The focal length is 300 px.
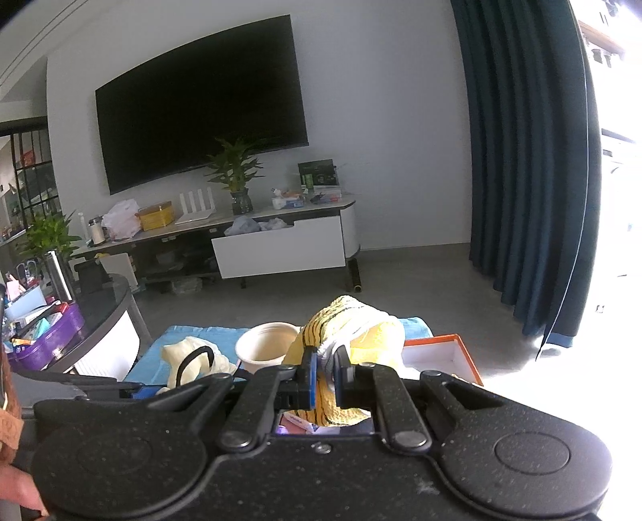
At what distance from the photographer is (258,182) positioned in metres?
1.526

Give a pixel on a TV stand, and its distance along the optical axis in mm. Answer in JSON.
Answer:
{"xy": [257, 241], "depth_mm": 1235}

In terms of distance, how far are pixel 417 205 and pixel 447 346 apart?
4.240ft

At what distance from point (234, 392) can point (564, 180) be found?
977 millimetres

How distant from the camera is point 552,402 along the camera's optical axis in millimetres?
641

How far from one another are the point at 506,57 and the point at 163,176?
1.800 metres

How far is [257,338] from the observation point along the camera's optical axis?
384 mm

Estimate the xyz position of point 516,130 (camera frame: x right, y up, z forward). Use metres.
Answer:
(0.730, 0.566, 0.844)

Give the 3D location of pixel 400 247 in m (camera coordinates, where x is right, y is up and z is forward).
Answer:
(0.443, 0.190, 1.665)

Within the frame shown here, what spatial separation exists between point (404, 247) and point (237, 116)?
46.04 inches

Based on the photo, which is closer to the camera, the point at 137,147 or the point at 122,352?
the point at 122,352

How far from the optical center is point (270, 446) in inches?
2.12

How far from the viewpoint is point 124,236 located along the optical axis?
1.395 meters

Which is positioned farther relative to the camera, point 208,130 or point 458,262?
point 458,262

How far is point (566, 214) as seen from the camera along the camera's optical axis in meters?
0.641

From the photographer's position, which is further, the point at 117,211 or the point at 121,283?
the point at 117,211

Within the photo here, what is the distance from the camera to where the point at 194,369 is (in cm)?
20.8

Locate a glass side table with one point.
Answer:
[92, 313]

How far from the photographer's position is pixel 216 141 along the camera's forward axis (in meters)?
1.374
